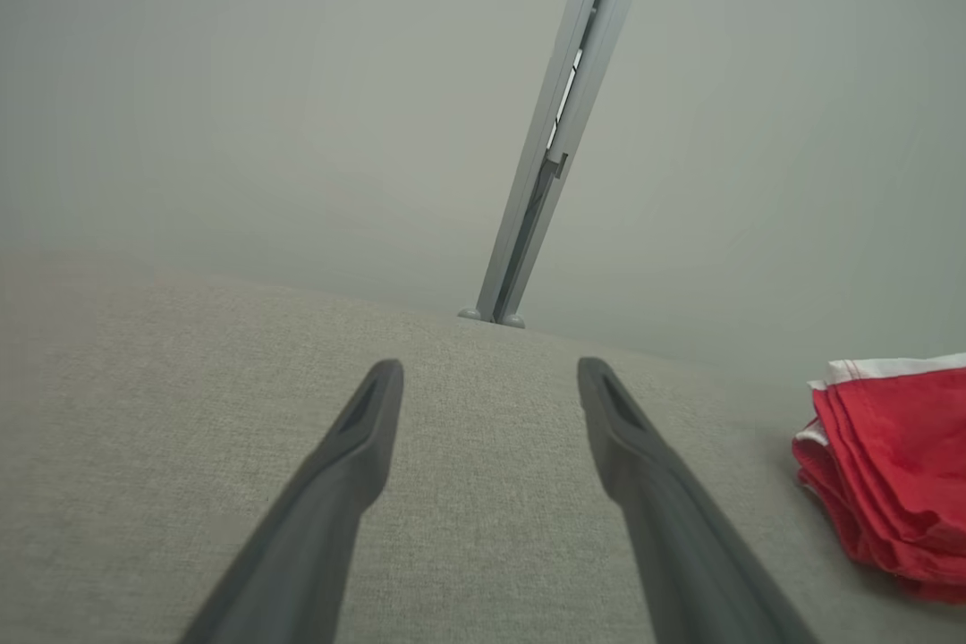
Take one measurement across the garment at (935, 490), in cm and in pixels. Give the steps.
Physical size ≈ 14.7 cm
Opposite edges: (926, 360), (944, 600)
Size in the image = √((944 − 926)² + (600 − 360)²) = 241 px
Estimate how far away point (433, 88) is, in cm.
54.3
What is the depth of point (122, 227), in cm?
58.7
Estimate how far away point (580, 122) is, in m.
0.590
